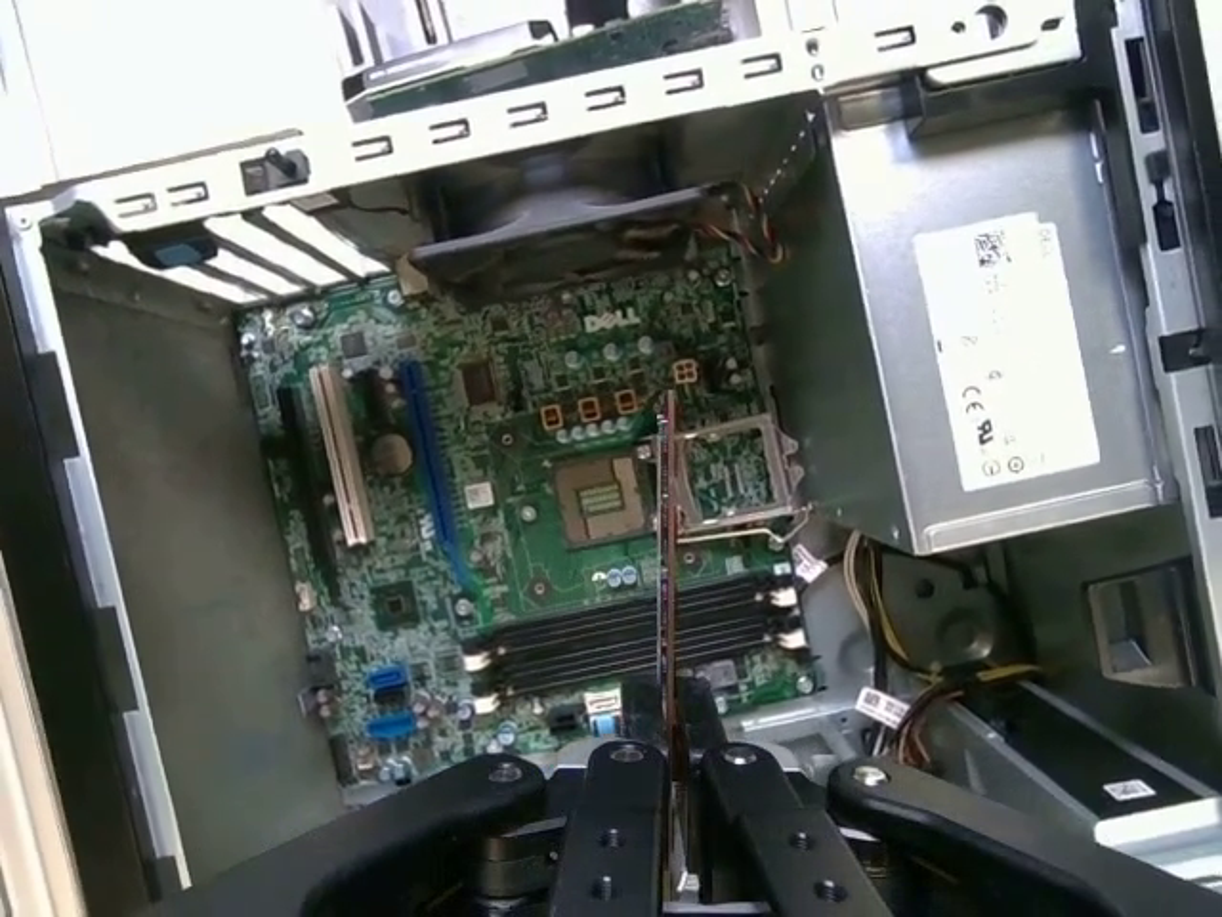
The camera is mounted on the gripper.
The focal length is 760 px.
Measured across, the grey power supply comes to 14.2 cm.
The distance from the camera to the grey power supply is 22.5 cm.
